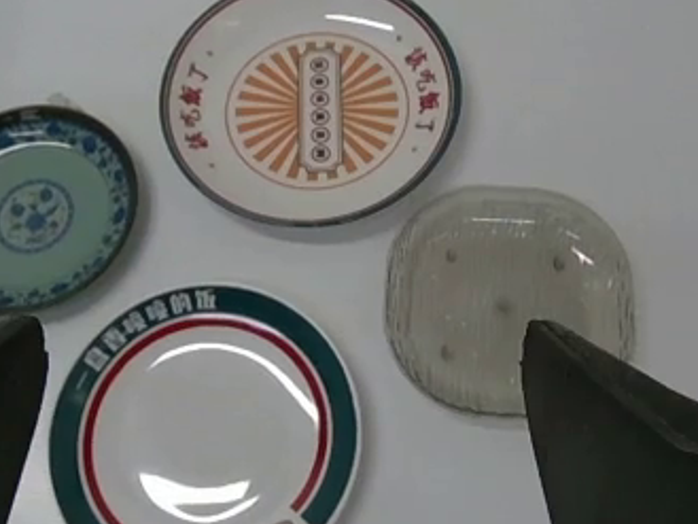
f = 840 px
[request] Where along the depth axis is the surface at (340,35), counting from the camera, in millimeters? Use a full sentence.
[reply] The range from the camera to the surface at (340,35) is 585 mm.
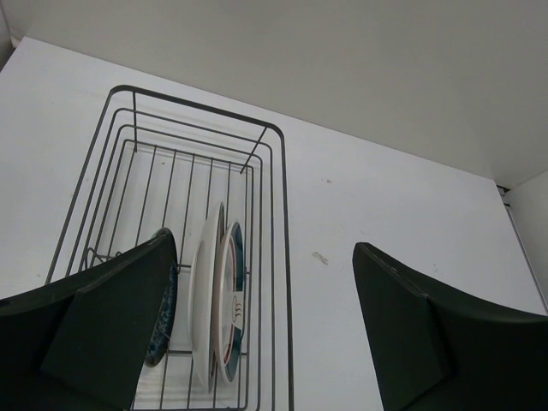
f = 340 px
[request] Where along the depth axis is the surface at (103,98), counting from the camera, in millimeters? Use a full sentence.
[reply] The range from the camera to the surface at (103,98) is 556 mm.
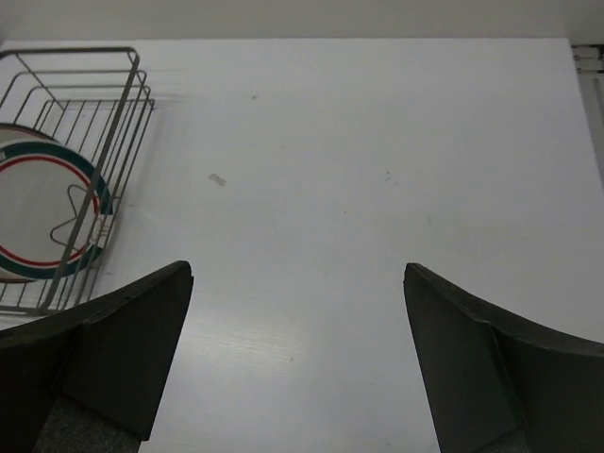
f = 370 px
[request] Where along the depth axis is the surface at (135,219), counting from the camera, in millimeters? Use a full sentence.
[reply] The range from the camera to the surface at (135,219) is 561 mm.
